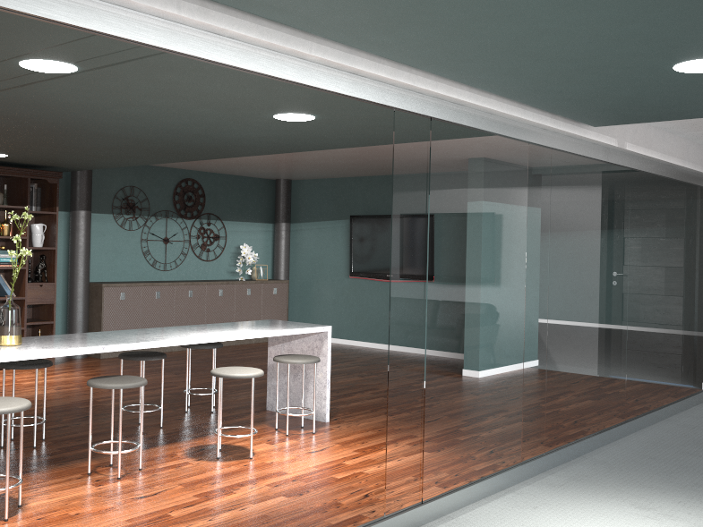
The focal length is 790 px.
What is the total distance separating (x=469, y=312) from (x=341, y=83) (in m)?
1.43

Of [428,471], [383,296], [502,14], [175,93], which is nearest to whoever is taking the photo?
[502,14]

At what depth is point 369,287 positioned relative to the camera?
33.9 feet

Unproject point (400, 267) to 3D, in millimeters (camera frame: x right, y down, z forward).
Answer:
(218, 19, 3544)

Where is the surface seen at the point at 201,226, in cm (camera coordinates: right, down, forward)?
(-194, -47, 1013)

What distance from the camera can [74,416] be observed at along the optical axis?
5702 mm

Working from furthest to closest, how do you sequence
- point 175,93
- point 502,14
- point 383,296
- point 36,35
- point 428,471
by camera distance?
point 383,296 → point 175,93 → point 428,471 → point 36,35 → point 502,14

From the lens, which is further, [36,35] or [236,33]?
[36,35]

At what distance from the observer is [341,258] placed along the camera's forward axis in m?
10.6

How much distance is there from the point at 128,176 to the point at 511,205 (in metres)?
6.11

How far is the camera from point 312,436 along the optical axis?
5.35 metres

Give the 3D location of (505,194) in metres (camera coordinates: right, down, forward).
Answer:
(0.82, -0.37, 4.25)

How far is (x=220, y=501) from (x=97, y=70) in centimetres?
214

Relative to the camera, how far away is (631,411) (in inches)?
228

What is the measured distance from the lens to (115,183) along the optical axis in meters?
9.13

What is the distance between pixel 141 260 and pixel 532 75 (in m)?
6.88

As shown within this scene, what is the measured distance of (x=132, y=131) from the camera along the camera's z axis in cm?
536

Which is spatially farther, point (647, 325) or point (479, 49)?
point (647, 325)

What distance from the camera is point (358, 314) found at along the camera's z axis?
1043 cm

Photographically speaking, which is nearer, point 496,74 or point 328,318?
point 496,74

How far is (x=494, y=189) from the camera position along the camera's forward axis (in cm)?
416

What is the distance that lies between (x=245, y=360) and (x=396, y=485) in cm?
544

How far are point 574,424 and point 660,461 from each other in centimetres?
56
